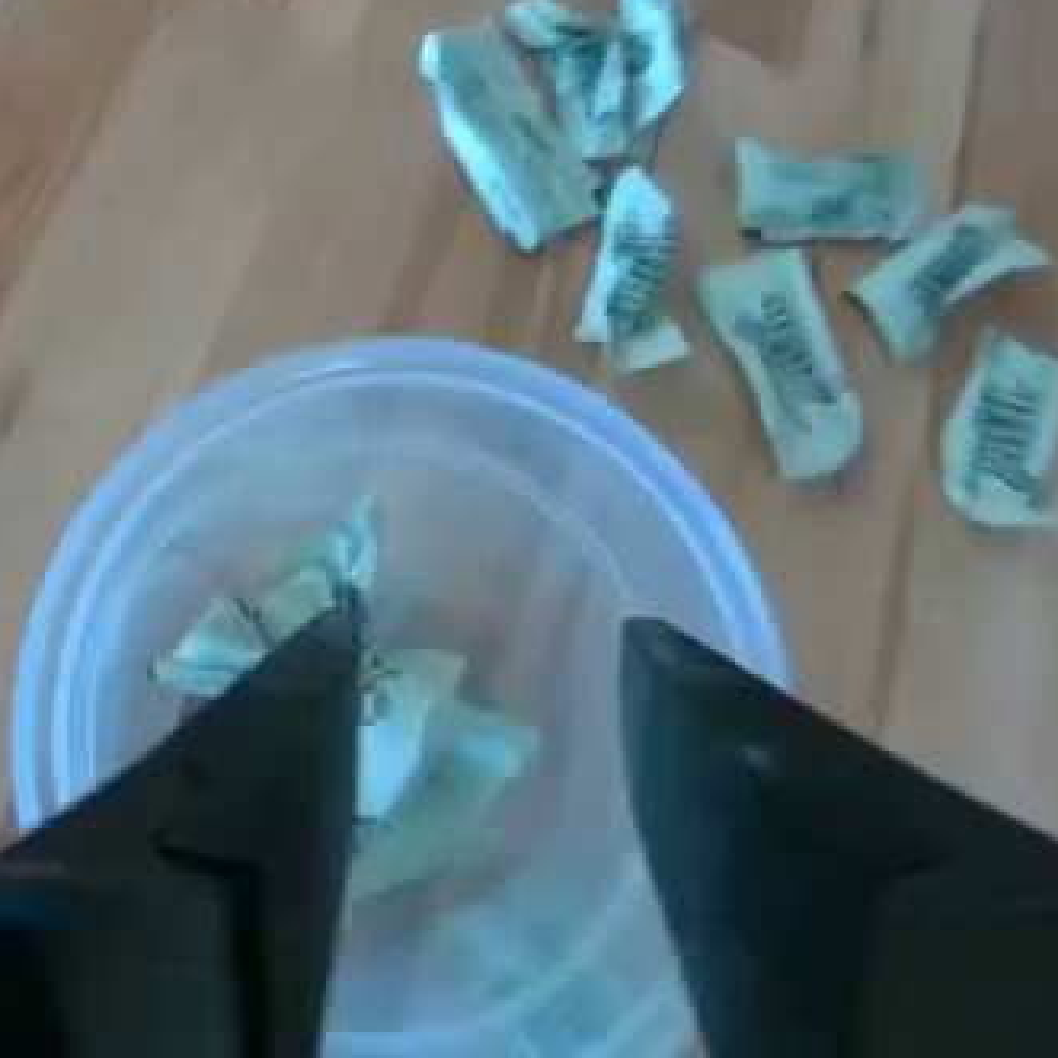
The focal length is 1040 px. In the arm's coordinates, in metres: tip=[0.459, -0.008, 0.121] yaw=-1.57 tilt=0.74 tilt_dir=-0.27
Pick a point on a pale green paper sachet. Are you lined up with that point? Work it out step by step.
Pale green paper sachet: at (1002, 436)
Where the gripper would land if lowered vertically: (330, 775)
Offset right in the image ≈ 0.178 m
Offset up in the image ≈ 0.091 m
Image right, in the arm's axes = (cos(yaw), sin(yaw)) = (cos(-1.57), sin(-1.57)) = (0.001, -1.000)
Image up, in the arm's axes = (-sin(yaw), cos(yaw)) = (1.000, 0.001)
Move = offset right * image right + offset up * image up = 0.178 * (0.001, -1.000) + 0.091 * (1.000, 0.001) = (0.091, -0.178) m
Goal = tip + move = (0.459, -0.008) + (0.091, -0.178) = (0.550, -0.186) m
Distance to move = sqrt(0.091^2 + (-0.178)^2) = 0.200 m
Lined up (within 0.02 m)? 0.200 >= 0.02, so no
